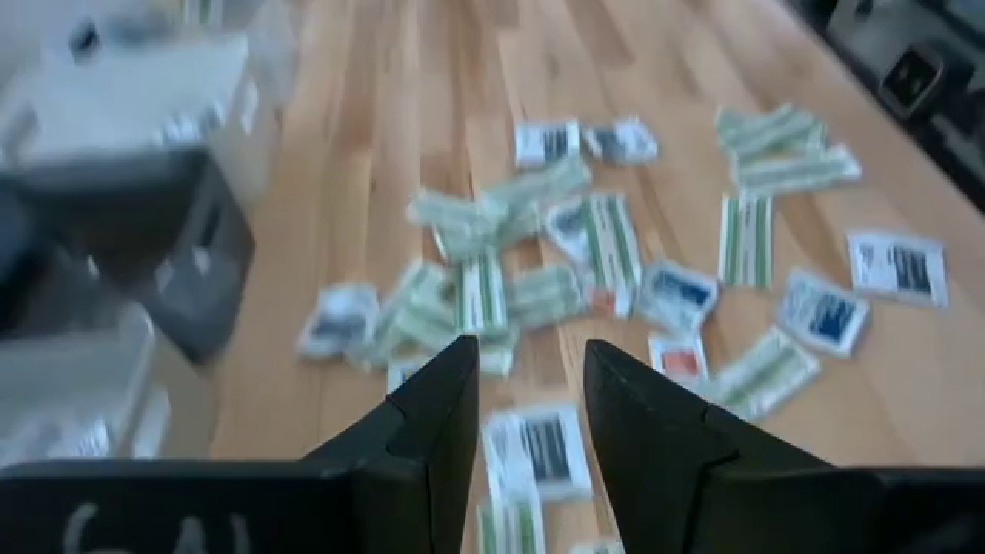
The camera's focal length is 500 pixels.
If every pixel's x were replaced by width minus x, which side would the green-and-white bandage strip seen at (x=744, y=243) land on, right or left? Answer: Left.
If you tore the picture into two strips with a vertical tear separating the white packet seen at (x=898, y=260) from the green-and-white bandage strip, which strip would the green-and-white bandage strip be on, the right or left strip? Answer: Left.
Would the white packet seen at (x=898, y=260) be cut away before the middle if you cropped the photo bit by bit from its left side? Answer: No.
